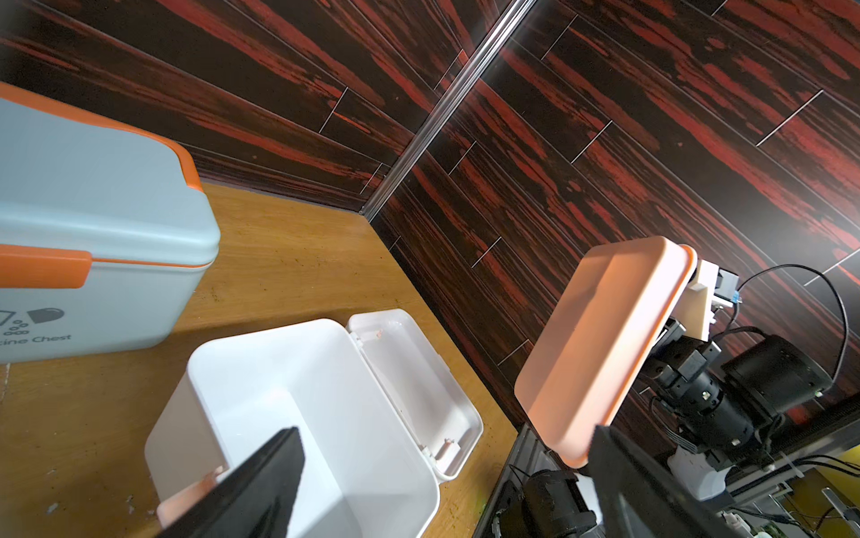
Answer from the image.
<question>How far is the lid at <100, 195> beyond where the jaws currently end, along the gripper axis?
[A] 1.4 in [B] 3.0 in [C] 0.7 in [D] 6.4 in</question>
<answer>[D] 6.4 in</answer>
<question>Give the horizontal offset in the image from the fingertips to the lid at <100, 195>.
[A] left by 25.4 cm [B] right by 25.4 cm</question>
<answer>[A] left by 25.4 cm</answer>
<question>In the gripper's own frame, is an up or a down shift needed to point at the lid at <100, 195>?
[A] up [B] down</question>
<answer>[A] up</answer>
